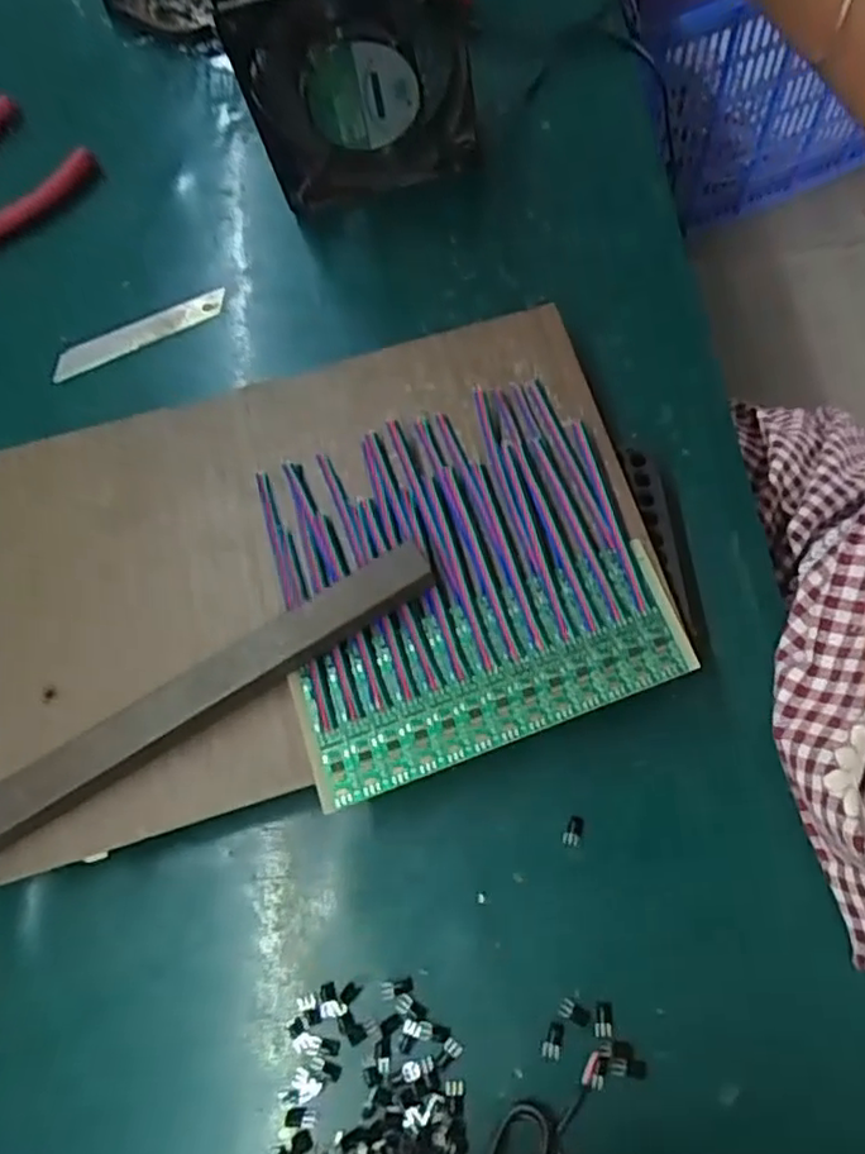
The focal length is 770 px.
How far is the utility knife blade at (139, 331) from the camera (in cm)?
43.9
